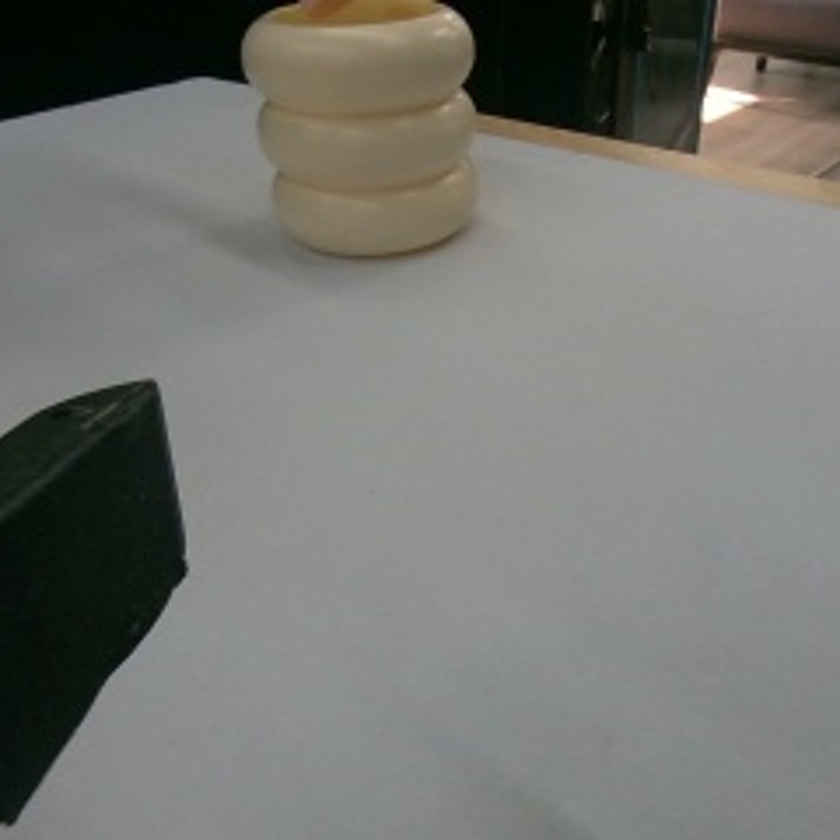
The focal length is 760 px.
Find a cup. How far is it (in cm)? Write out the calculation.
Pixel: (365, 127)
Edge pixels: (260, 127), (474, 127)
Size in the image = 474 - 260 = 214 px
Physical size ~ 9.5 cm
Depth = focal length * physical size / size in the image = 760 * 9.5 / 214 = 33.7 cm
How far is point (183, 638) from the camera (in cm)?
18.3
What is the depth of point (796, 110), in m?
3.151
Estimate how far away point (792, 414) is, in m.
0.252
